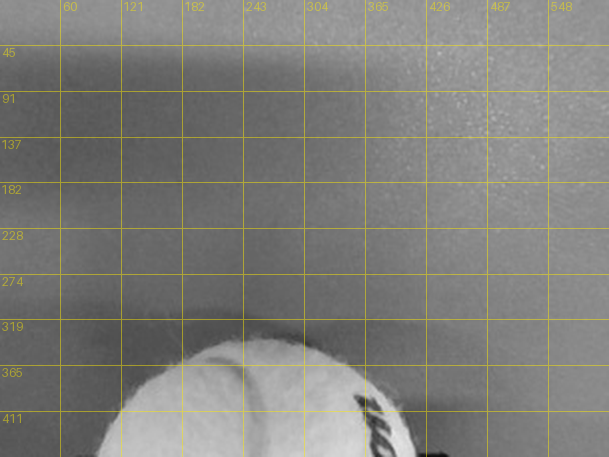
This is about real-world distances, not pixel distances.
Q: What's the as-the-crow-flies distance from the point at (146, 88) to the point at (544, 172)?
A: 0.09 meters
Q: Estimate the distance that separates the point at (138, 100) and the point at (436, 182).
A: 0.07 meters
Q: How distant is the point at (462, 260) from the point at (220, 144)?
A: 0.06 meters
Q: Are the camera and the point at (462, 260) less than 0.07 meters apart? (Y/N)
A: N
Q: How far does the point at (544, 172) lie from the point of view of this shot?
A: 0.17 meters
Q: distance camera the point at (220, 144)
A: 0.17 meters
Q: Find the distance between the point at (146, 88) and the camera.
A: 0.17 meters
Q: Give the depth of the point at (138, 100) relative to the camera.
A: 0.17 meters
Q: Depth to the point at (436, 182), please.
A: 0.17 meters
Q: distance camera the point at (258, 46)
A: 0.17 meters
